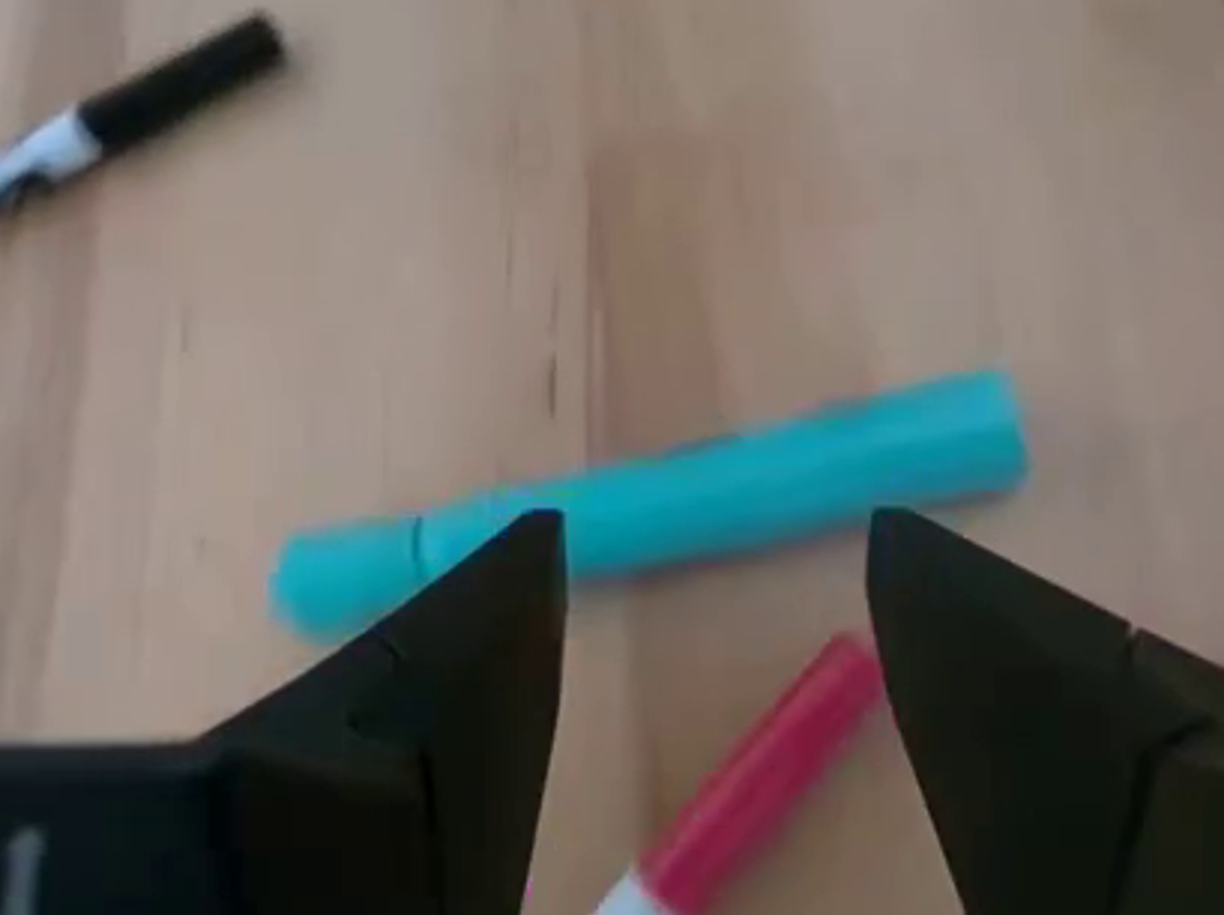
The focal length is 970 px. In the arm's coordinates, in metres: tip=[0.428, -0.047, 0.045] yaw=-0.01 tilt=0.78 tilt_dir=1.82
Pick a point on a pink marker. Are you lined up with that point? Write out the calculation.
Pink marker: pixel (737, 811)
Where the gripper would land, going straight down: (776, 626)
Error right in the image ~ -0.008 m
Error up in the image ~ -0.027 m
Image right, in the arm's axes = (cos(yaw), sin(yaw)) = (cos(-0.01), sin(-0.01)) = (1.000, -0.010)
Image up, in the arm's axes = (-sin(yaw), cos(yaw)) = (0.010, 1.000)
Move = error right * image right + error up * image up = -0.008 * (1.000, -0.010) + (-0.027) * (0.010, 1.000) = (-0.008, -0.027) m
Goal = tip + move = (0.428, -0.047) + (-0.008, -0.027) = (0.420, -0.074) m
Distance to move = sqrt((-0.008)**2 + (-0.027)**2) = 0.028 m
Lined up (within 0.02 m)? 0.028 >= 0.02, so no
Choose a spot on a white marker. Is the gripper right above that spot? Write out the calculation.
White marker: pixel (231, 58)
Where the gripper would land, going straight down: (776, 626)
Error right in the image ~ -0.108 m
Error up in the image ~ 0.122 m
Image right, in the arm's axes = (cos(yaw), sin(yaw)) = (cos(-0.01), sin(-0.01)) = (1.000, -0.010)
Image up, in the arm's axes = (-sin(yaw), cos(yaw)) = (0.010, 1.000)
Move = error right * image right + error up * image up = -0.108 * (1.000, -0.010) + 0.122 * (0.010, 1.000) = (-0.107, 0.123) m
Goal = tip + move = (0.428, -0.047) + (-0.107, 0.123) = (0.321, 0.076) m
Distance to move = sqrt((-0.107)**2 + 0.123**2) = 0.163 m
Lined up (within 0.02 m)? 0.163 >= 0.02, so no
